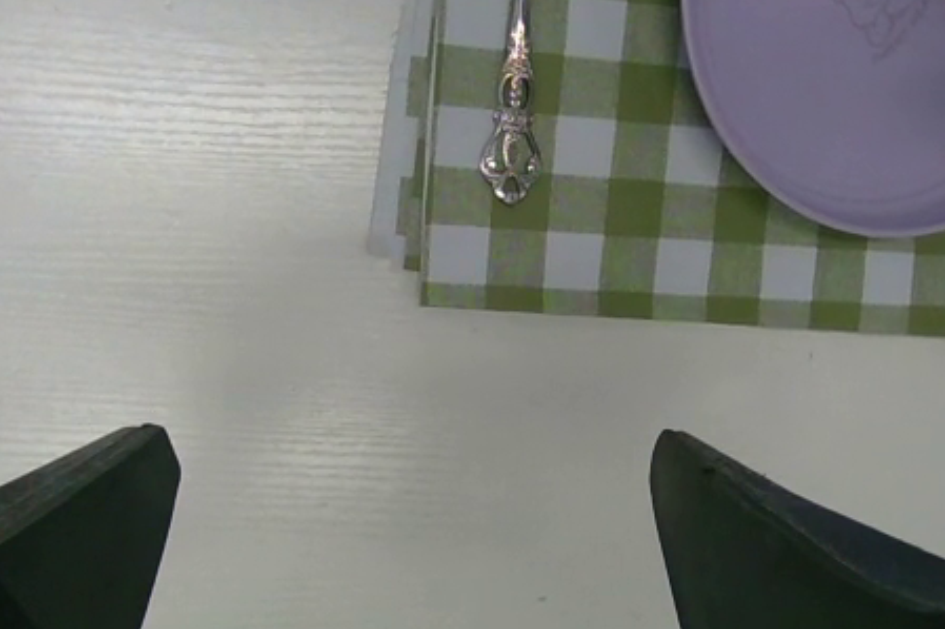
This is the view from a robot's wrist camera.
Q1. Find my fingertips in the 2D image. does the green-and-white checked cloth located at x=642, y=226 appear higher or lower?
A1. higher

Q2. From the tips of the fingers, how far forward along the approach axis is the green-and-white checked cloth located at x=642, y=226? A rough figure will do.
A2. 185 millimeters

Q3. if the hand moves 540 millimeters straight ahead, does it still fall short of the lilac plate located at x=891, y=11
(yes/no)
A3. no

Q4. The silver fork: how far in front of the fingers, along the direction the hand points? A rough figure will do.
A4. 196 millimeters

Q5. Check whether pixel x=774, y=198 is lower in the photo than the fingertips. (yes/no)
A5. no

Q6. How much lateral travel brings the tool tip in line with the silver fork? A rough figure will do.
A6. right 34 millimeters

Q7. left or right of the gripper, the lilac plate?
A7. right

